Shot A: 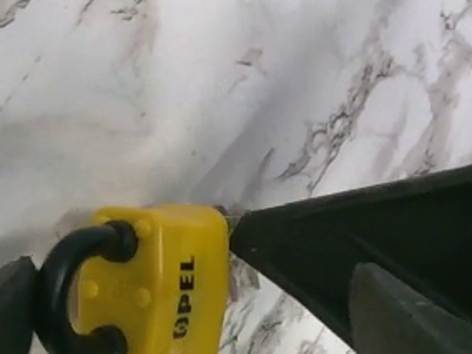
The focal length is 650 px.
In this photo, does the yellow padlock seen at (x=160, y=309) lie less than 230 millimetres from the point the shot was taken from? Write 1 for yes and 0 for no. 1
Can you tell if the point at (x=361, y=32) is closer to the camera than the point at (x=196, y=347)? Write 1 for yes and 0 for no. 0
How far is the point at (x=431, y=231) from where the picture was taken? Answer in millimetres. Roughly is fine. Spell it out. one hundred sixty-seven millimetres
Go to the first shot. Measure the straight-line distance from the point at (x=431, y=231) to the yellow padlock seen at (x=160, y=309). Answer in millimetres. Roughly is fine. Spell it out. seventy-two millimetres
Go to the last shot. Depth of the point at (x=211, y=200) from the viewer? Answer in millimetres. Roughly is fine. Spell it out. two hundred twenty-six millimetres
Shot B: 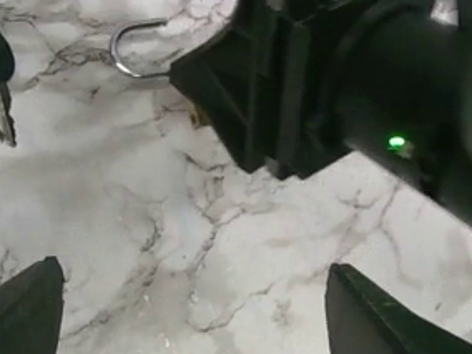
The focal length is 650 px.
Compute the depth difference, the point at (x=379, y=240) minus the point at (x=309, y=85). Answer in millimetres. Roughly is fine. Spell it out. one hundred ninety-four millimetres
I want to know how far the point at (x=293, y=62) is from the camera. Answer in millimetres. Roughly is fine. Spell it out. two hundred thirty-two millimetres
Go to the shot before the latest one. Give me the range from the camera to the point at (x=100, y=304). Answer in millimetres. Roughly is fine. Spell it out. one hundred sixty-four millimetres
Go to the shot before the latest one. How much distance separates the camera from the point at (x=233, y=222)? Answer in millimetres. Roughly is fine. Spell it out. two hundred twenty-nine millimetres
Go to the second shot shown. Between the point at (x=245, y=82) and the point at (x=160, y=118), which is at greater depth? the point at (x=160, y=118)
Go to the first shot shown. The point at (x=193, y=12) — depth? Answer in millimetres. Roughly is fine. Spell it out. two hundred ten millimetres
